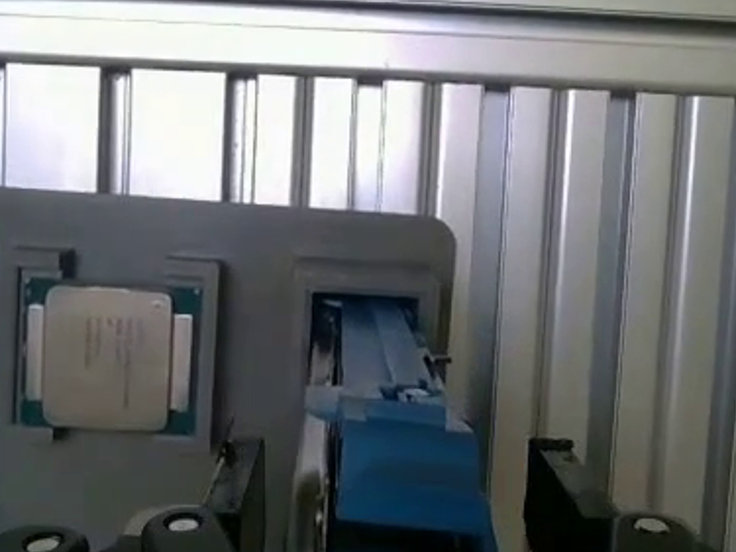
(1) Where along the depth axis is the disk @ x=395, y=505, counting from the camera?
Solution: 111 mm
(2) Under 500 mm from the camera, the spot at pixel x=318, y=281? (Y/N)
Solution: Y
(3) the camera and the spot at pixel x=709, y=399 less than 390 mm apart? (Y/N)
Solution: Y
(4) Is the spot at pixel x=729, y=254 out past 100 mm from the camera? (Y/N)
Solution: Y
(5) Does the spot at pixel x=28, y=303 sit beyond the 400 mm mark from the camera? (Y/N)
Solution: N
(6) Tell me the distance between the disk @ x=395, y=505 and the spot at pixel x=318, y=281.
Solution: 106 mm
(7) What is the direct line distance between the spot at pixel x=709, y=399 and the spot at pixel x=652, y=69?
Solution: 110 mm
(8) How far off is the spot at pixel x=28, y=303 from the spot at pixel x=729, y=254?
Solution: 224 mm
